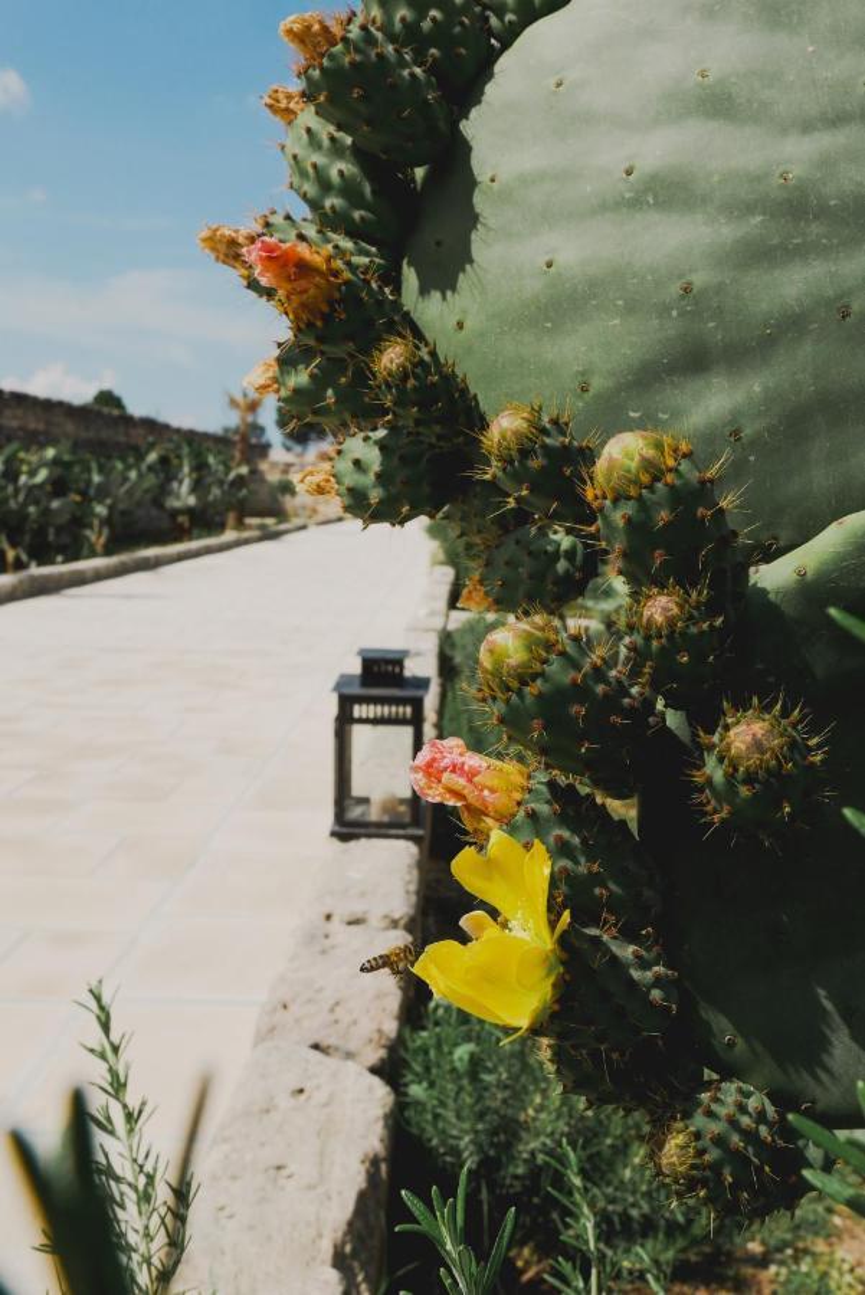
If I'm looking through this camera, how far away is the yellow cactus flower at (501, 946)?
around 0.657 meters

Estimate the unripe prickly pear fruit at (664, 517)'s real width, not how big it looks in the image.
around 0.054 meters

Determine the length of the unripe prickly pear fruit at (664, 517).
around 0.079 meters

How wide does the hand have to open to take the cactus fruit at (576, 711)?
around 0.053 meters

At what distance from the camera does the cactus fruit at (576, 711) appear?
around 0.674 meters

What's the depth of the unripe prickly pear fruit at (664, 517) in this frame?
around 0.658 meters

